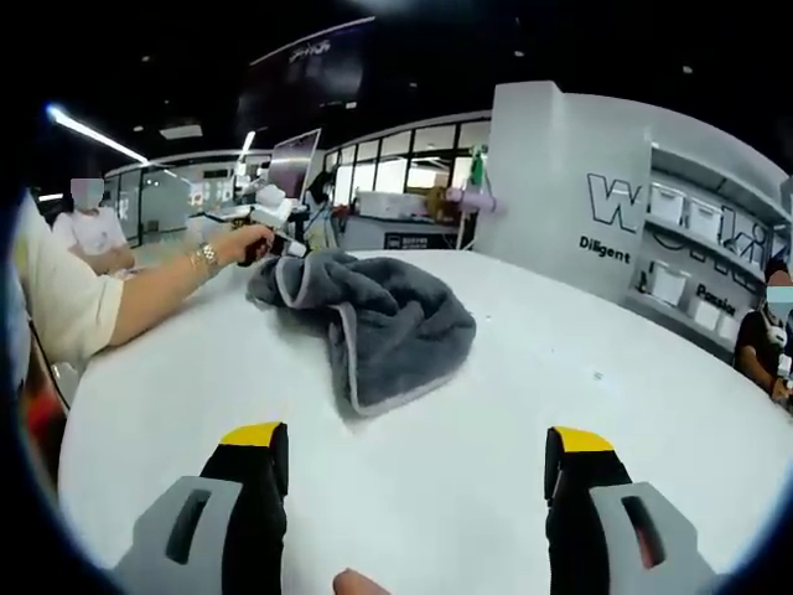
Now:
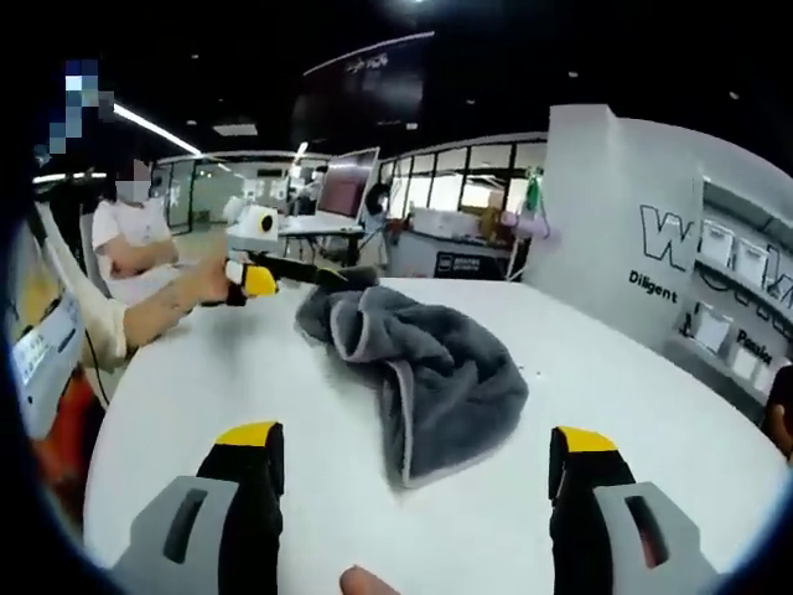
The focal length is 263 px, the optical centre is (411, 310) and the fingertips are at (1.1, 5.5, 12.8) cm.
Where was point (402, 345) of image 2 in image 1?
[342, 284]
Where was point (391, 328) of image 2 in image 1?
[332, 270]
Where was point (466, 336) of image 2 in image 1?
[409, 280]
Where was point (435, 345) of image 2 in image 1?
[377, 287]
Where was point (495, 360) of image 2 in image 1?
[437, 298]
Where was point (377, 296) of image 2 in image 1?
[320, 254]
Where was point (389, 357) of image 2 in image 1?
[332, 300]
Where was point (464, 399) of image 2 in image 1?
[410, 336]
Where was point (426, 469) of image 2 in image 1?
[376, 398]
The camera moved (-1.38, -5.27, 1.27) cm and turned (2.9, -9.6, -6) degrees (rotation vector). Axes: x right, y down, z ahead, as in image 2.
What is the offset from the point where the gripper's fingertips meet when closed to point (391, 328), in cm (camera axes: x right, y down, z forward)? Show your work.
Match in image 1: (332, 270)
Lens distortion: small
Without the rotation = (332, 270) rotated by (-2.9, 9.6, 6) degrees = (382, 279)
Disparity in y = 279 - 328 = -49 px
Pixels from centre = 279 - 310 = -31 px
Depth = (focal length * move down - pixels from centre * move ahead) / disparity = (263 * (-5.27) - (-31) * 1.27) / (-49) = (-1386.01 - (-39.37)) / (-49) = -1346.64 / (-49) = 27.5 cm
Right of the camera = (x - centre x) * depth / focal length = (391 - 411) * 27.5 / 263 = -2.1 cm
Down from the camera = (y - centre y) * depth / focal length = (328 - 310) * 27.5 / 263 = 1.9 cm
Offset = (right, down, depth) - fingertips = (-2.1, 1.9, 27.5) - (1.1, 5.5, 12.8) = (-3.2, -3.6, 14.7) cm
Between the fingers? no
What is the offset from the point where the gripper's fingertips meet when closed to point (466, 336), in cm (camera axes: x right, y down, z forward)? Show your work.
Match in image 1: (409, 280)
Lens distortion: small
Without the rotation = (409, 280) rotated by (-2.9, 9.6, 6) degrees = (456, 295)
Disparity in y = 295 - 336 = -41 px
Pixels from centre = 295 - 310 = -15 px
Depth = (focal length * move down - pixels from centre * move ahead) / disparity = (263 * (-5.27) - (-15) * 1.27) / (-41) = (-1386.01 - (-19.05)) / (-41) = -1366.96 / (-41) = 33.3 cm
Right of the camera ~ 7.1 cm
Down from the camera ~ 3.4 cm
Offset = (right, down, depth) - fingertips = (7.1, 3.4, 33.3) - (1.1, 5.5, 12.8) = (6.0, -2.1, 20.5) cm
Between the fingers? no
